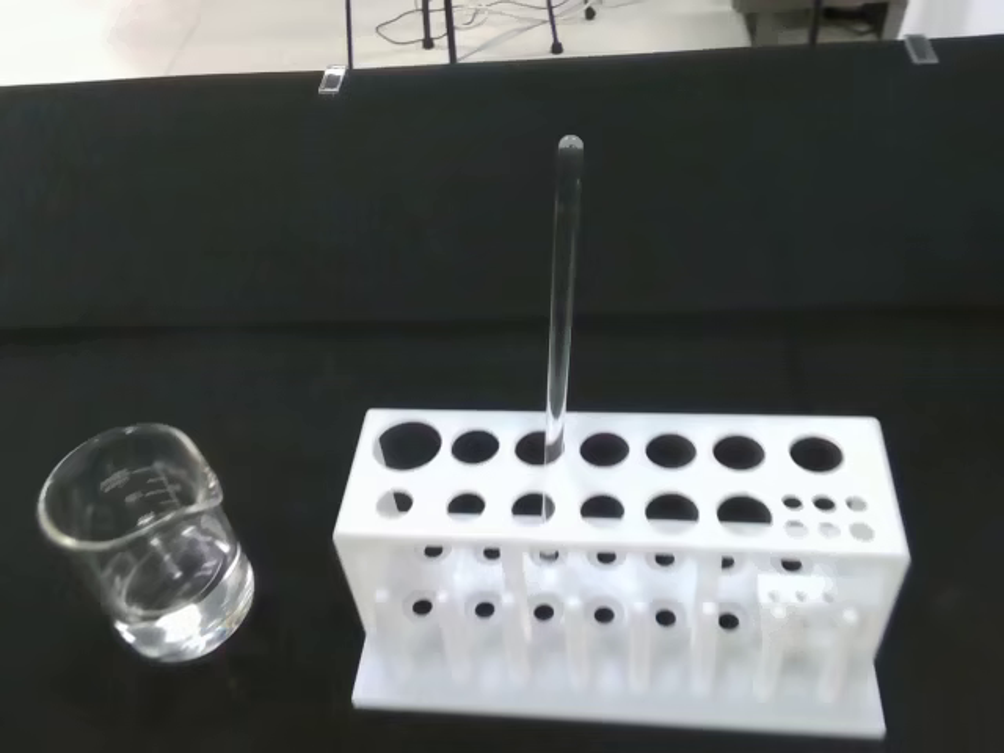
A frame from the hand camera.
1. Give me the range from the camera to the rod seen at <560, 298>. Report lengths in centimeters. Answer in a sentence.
The range from the camera to the rod seen at <560, 298> is 34.4 centimeters.
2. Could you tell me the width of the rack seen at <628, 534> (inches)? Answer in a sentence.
From the image, the width of the rack seen at <628, 534> is estimated at 5.3 inches.
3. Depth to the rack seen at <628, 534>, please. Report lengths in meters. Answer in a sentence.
The distance from the camera to the rack seen at <628, 534> is 0.382 meters.
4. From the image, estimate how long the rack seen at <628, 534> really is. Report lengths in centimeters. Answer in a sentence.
At full length, the rack seen at <628, 534> measures close to 22.6 centimeters.
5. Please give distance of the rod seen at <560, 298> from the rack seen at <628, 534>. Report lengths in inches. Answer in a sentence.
Measured point to point, the rod seen at <560, 298> and the rack seen at <628, 534> are 4.0 inches apart.
